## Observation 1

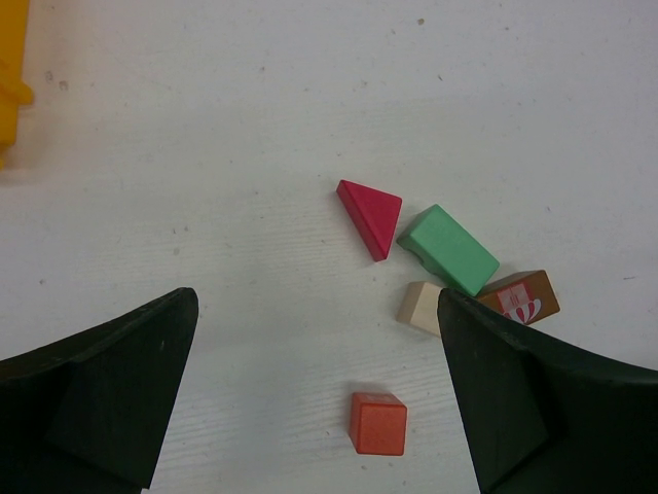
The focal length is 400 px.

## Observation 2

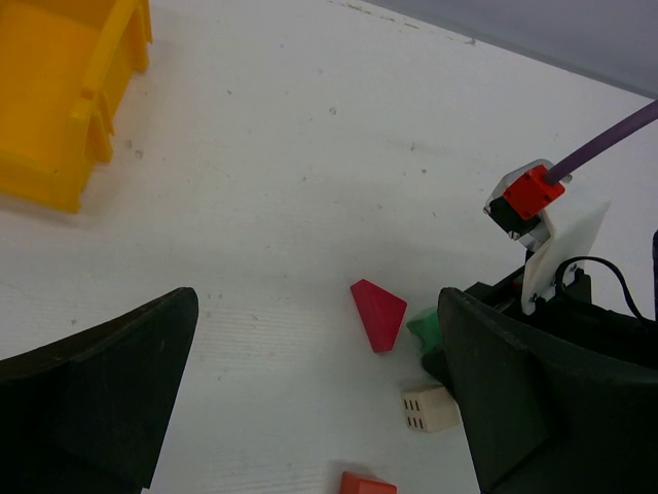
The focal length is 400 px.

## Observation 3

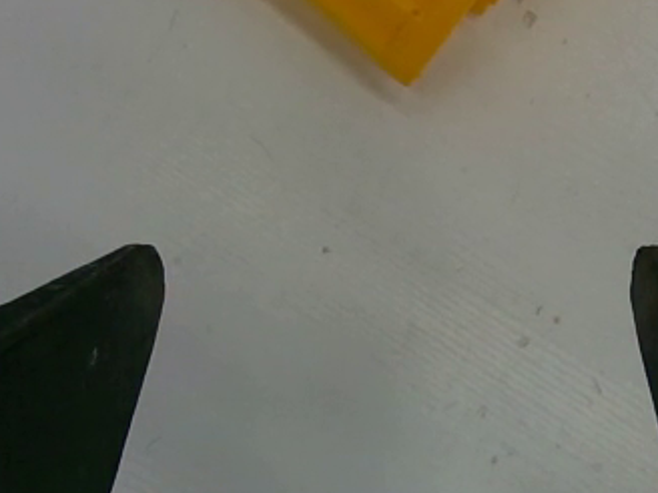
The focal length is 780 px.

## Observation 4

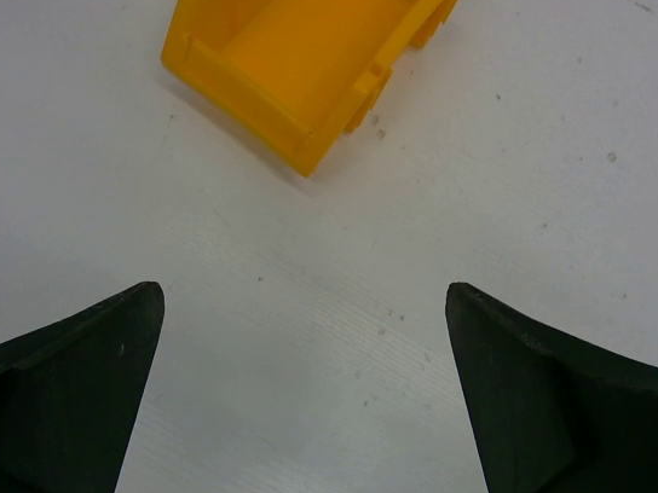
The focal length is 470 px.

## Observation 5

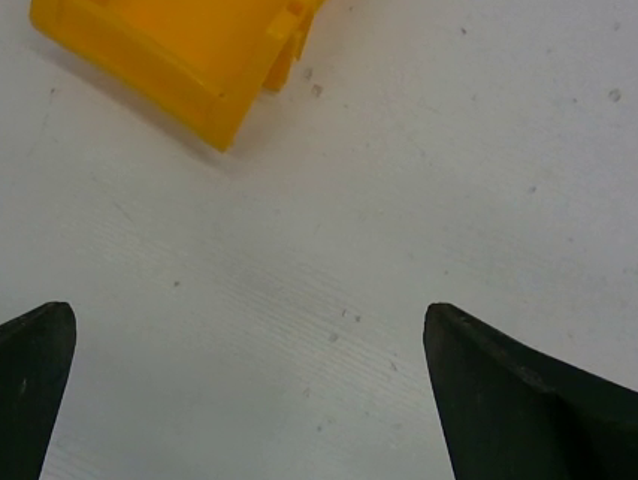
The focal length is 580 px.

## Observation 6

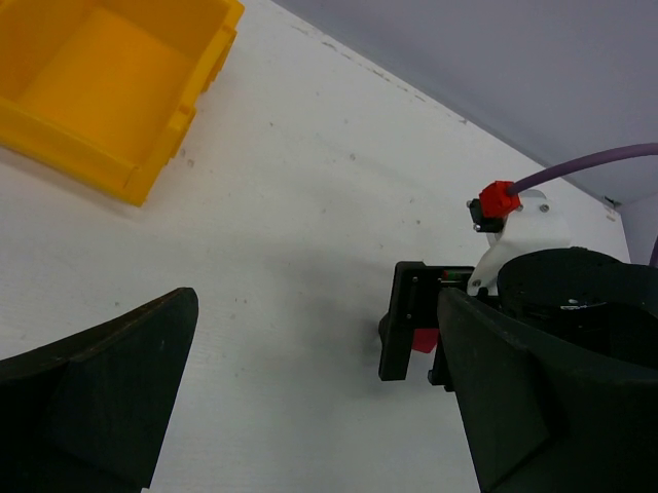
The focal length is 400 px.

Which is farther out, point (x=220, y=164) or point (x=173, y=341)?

That's point (x=220, y=164).

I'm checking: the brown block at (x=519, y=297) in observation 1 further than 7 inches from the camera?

Yes

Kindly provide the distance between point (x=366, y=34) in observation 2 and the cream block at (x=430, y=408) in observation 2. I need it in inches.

Approximately 15.2 inches.

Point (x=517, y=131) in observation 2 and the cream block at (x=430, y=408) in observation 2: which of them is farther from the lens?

Point (x=517, y=131) in observation 2, I'd say.

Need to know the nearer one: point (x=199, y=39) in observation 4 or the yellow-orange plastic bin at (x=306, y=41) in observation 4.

It looks like point (x=199, y=39) in observation 4 is nearer.

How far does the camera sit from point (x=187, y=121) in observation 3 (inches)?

Around 12.2 inches.

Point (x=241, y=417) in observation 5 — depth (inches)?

Depth: 11.2 inches.

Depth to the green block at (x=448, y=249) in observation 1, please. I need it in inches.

Around 10.4 inches.

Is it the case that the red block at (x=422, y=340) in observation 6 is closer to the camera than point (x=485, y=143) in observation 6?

Yes

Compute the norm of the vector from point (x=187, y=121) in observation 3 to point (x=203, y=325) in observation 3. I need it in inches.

I'd say 3.1 inches.

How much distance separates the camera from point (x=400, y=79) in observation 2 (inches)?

I'd say 17.2 inches.

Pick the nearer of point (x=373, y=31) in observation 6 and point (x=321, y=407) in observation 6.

Looks like point (x=321, y=407) in observation 6.

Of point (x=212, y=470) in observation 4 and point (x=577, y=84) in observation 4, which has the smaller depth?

Point (x=212, y=470) in observation 4, I think.

